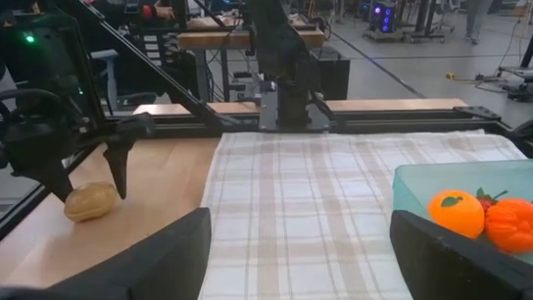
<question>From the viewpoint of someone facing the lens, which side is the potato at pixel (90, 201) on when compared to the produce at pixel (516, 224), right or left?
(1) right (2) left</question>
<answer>(1)</answer>
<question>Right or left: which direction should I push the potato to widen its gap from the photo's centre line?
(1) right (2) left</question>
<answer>(2)</answer>
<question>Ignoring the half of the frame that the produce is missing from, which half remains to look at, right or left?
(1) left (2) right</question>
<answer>(2)</answer>
